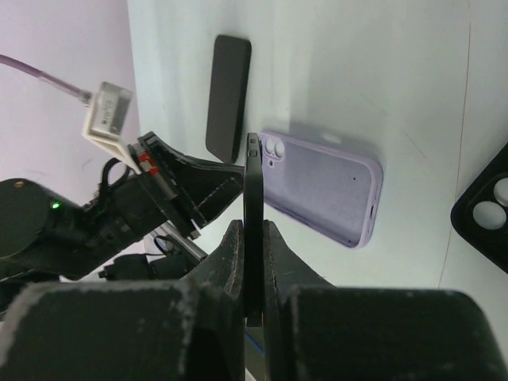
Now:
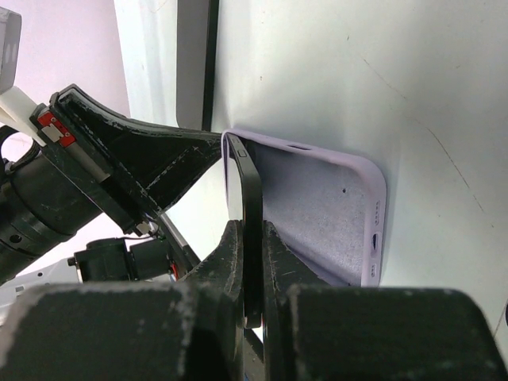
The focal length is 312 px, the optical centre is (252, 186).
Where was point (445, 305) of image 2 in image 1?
on the gripper
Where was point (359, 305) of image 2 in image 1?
on the gripper
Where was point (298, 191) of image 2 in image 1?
[321, 181]
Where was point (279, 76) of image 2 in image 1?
[303, 104]
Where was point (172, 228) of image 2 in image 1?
[189, 245]
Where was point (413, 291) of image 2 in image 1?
on the gripper
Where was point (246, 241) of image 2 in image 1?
on the gripper
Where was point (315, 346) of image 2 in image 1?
on the gripper
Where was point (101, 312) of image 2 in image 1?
on the gripper
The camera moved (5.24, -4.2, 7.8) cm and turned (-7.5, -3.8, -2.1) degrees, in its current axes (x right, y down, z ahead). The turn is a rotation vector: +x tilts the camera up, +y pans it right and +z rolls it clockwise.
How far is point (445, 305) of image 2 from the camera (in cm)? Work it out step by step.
Match in image 1: it moves with the camera, so can't triangulate
Depth by eye: about 3.2 cm
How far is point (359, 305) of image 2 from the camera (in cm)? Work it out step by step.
Match in image 1: it moves with the camera, so can't triangulate
Depth by eye: about 3.2 cm
